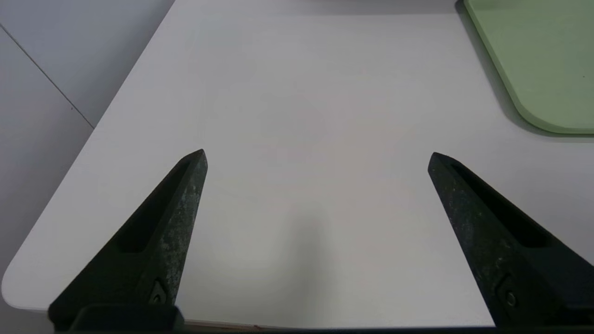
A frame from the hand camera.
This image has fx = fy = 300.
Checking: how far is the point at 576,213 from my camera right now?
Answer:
around 222 millimeters
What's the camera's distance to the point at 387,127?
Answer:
around 286 millimeters
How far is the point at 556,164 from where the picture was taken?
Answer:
around 248 millimeters
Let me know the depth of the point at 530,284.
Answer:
around 70 millimeters
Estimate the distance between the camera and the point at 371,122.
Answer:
around 291 millimeters
